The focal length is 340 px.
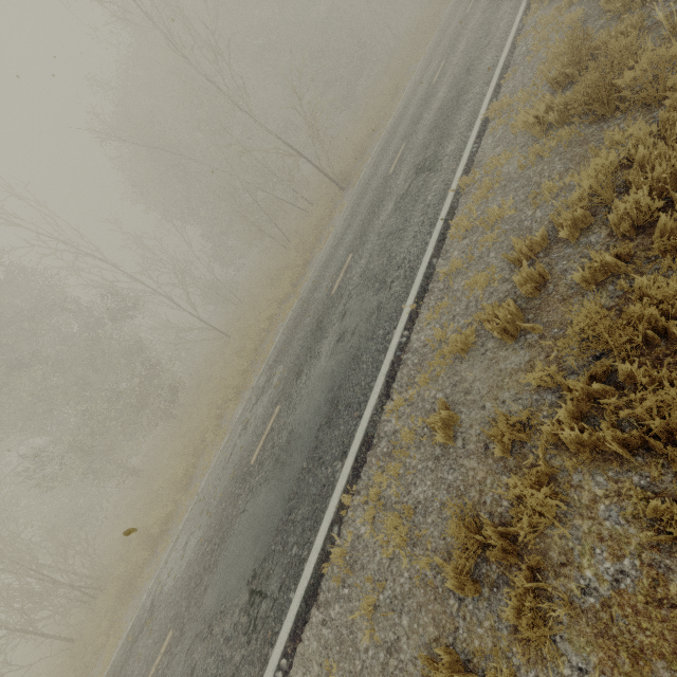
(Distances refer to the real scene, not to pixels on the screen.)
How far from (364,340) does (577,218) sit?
395 cm

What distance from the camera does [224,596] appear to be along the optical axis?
6.06 m

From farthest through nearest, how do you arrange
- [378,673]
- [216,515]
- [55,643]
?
[55,643] > [216,515] > [378,673]

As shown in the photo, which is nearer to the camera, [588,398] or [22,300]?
[588,398]

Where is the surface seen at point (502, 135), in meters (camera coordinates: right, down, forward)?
(3.46, -4.26, 7.11)

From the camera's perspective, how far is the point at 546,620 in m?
2.63

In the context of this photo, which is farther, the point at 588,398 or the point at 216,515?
the point at 216,515

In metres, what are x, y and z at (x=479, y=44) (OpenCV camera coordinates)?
(4.58, -9.52, 10.98)

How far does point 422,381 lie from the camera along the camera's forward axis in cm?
501

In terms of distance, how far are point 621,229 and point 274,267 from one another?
786 inches

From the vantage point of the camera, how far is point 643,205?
352cm

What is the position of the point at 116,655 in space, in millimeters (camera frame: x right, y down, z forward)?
(-5943, 8497, 9078)

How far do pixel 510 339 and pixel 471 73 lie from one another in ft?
33.4

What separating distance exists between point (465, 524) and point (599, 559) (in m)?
1.00

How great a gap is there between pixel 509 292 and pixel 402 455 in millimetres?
2704

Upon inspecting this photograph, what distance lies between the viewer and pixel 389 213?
9469mm

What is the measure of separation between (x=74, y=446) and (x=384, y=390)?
16.5 meters

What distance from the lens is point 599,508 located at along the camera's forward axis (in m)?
2.73

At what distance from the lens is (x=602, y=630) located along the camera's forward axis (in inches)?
93.7

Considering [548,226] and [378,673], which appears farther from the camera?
[548,226]

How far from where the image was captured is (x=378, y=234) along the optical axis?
30.6 ft

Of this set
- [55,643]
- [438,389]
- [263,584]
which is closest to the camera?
[438,389]

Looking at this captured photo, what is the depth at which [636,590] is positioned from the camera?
2367 millimetres
